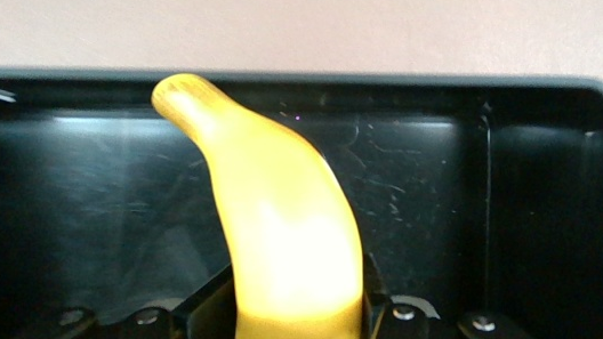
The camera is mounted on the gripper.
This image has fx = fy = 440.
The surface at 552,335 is fifty-eight millimetres above the work surface.
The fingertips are ninety-two millimetres off the work surface.
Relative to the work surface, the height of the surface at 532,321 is forty-three millimetres.
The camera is two hundred fifty-six millimetres above the work surface.
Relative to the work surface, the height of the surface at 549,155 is fifty-two millimetres.
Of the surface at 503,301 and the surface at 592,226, the surface at 592,226 is higher.
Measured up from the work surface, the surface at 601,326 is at eighty-eight millimetres.
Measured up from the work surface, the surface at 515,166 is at twenty-four millimetres.
